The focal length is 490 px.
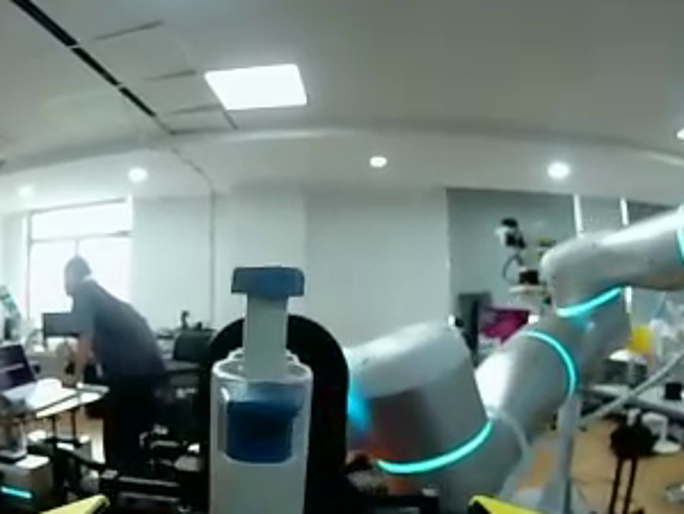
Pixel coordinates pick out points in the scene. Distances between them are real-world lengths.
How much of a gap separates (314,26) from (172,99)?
1.282m

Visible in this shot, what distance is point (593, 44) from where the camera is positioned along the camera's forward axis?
2.402 meters

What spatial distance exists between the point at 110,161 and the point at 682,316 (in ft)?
20.144

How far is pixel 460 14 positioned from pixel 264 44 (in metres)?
1.108

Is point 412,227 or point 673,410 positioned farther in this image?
point 412,227

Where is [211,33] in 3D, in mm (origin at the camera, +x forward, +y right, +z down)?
(2414, -673, -1260)

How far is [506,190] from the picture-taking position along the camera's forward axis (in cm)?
552.8

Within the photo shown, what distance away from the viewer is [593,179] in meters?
4.744

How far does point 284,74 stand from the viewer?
9.615ft

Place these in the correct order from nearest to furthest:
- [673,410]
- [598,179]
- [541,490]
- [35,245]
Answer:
[673,410], [541,490], [598,179], [35,245]

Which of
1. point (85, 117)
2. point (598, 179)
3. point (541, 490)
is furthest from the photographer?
point (598, 179)

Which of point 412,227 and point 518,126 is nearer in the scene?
point 518,126

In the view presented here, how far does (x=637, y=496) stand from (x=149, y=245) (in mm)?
5290

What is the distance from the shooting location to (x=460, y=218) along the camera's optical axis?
5.473 meters

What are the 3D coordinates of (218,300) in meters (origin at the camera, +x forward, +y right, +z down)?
(5.214, -1.353, 0.468)

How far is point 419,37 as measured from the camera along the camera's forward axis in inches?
100.94

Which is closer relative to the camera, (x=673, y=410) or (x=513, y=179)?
(x=673, y=410)

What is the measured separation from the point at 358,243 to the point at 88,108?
10.394 feet

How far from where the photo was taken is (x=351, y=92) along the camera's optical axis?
10.899ft

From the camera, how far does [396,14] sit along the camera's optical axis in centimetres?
235.0

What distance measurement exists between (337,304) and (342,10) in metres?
3.453

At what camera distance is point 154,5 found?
2.062 m

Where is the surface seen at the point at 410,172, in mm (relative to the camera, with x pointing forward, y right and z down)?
(4936, 712, -877)
